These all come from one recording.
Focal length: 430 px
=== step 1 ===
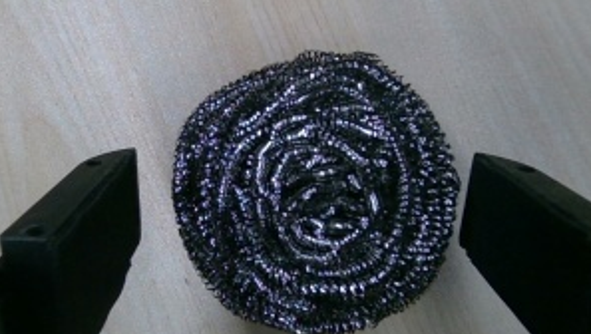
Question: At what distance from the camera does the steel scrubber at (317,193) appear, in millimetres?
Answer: 82 mm

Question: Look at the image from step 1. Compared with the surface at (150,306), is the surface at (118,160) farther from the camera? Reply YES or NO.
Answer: NO

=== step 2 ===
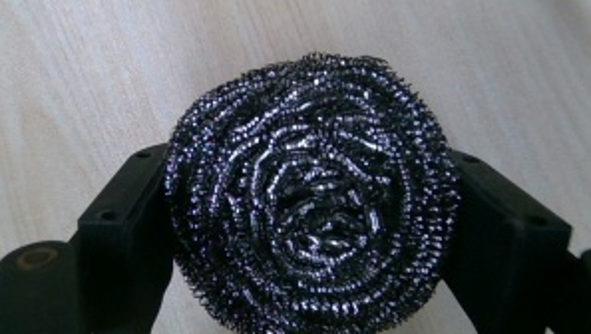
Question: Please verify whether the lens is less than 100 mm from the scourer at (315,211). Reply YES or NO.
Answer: YES

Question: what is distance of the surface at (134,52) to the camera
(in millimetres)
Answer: 126 mm

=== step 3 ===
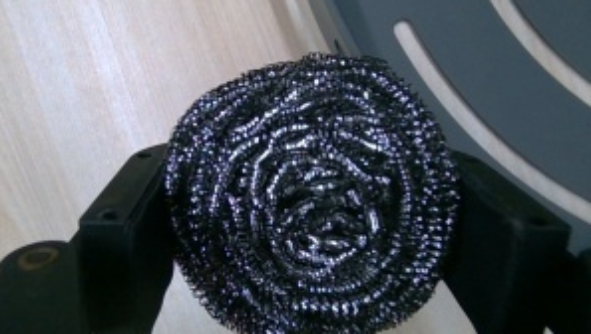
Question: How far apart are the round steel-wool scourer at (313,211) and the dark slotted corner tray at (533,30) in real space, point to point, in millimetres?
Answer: 164 mm

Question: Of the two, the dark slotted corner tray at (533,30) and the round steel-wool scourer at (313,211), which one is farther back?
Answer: the dark slotted corner tray

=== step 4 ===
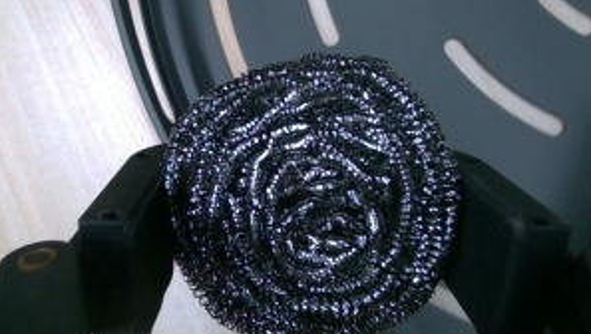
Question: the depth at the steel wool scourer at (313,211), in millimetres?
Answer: 64 mm

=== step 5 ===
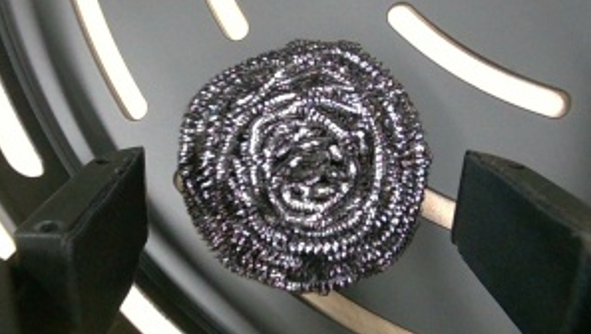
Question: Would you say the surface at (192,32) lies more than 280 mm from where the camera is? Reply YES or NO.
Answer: NO

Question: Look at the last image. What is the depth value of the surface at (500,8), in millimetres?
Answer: 129 mm

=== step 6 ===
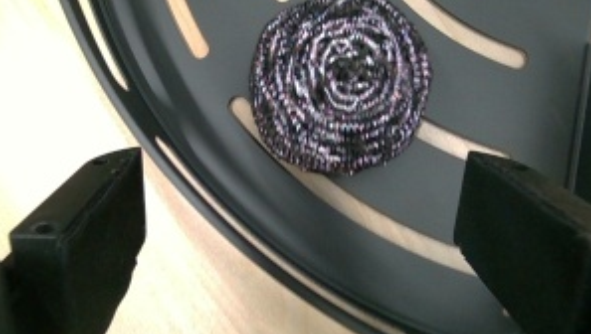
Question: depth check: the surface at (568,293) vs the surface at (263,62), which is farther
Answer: the surface at (263,62)

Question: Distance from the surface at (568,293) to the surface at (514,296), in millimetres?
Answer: 14 mm

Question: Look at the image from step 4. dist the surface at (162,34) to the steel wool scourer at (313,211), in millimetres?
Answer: 141 mm

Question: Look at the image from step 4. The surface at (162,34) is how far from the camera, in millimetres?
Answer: 176 mm

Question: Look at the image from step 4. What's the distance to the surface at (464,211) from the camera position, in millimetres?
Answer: 80 mm

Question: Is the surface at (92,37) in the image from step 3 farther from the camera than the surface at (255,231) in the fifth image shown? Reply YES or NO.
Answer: YES

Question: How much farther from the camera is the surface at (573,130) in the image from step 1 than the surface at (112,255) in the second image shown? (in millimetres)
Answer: 55 mm

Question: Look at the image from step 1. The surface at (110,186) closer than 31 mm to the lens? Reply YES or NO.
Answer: NO

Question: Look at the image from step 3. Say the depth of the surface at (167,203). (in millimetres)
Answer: 73 mm

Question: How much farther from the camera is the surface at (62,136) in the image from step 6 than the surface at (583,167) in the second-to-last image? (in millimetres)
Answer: 39 mm

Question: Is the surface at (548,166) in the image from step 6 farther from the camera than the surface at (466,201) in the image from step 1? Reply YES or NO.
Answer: YES

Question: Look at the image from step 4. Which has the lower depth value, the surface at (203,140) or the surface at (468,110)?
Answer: the surface at (203,140)

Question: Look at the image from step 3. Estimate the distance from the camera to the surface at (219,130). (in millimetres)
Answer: 66 mm

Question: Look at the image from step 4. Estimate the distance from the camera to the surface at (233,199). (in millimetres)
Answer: 66 mm

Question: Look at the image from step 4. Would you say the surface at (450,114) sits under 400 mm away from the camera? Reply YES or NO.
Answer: YES

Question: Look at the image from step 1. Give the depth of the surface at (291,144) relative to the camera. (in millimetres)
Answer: 81 mm

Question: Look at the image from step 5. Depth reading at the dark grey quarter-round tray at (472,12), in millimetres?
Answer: 129 mm

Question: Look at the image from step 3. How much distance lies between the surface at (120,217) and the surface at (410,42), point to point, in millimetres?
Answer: 153 mm

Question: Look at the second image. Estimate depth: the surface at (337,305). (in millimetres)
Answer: 70 mm

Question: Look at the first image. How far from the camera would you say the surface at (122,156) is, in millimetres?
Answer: 86 mm

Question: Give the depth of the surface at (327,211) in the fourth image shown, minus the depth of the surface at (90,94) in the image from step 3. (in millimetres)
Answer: -119 mm

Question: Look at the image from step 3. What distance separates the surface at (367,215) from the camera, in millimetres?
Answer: 65 mm

